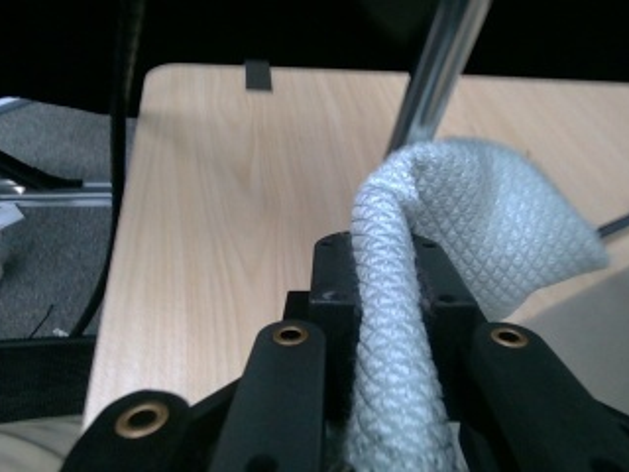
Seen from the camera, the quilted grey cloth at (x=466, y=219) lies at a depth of 9.2 centimetres.
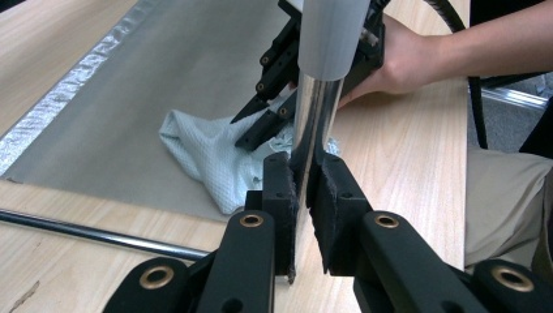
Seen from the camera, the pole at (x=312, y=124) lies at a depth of 8.3 centimetres.
